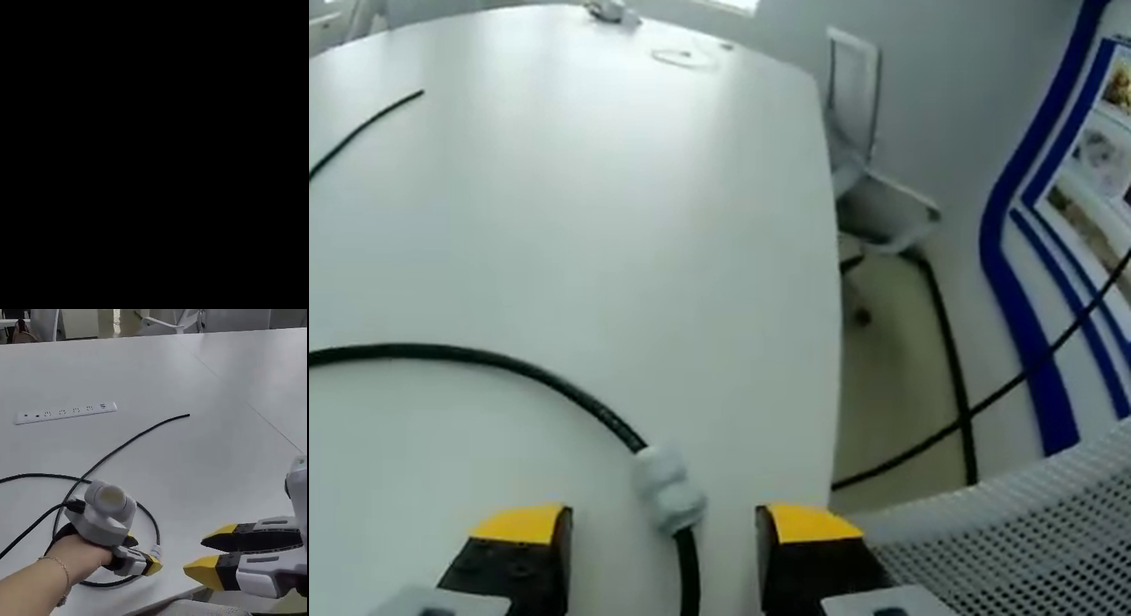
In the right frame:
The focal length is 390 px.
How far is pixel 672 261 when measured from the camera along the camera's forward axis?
0.764 feet

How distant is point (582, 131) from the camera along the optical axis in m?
0.321

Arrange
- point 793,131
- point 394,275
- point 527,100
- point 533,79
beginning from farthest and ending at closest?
point 793,131 → point 533,79 → point 527,100 → point 394,275

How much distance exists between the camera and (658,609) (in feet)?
0.348

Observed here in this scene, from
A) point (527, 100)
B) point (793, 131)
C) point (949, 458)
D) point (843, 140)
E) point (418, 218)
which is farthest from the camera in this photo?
point (949, 458)

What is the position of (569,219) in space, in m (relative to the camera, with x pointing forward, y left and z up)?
(0.227, 0.093, 0.057)

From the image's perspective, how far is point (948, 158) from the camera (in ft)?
6.208

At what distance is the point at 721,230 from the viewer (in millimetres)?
275

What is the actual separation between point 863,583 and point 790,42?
2.255m

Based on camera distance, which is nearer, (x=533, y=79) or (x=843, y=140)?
(x=533, y=79)

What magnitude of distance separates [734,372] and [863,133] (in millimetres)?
1020

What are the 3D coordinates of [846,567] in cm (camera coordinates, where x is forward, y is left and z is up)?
(7.1, -3.1, -5.7)

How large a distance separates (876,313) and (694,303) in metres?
1.826

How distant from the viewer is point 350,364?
113 mm

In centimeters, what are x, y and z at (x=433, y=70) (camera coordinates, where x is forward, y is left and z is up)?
(36.6, 38.8, 35.6)

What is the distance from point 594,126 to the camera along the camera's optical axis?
1.107 feet

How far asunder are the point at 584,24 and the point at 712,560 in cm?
119.2

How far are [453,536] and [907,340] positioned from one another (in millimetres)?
2016

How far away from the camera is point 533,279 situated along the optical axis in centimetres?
18.5

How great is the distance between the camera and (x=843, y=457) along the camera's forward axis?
4.033ft

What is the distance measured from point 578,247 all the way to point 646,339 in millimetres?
74

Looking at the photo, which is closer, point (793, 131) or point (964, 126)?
point (793, 131)

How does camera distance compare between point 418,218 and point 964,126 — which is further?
point 964,126
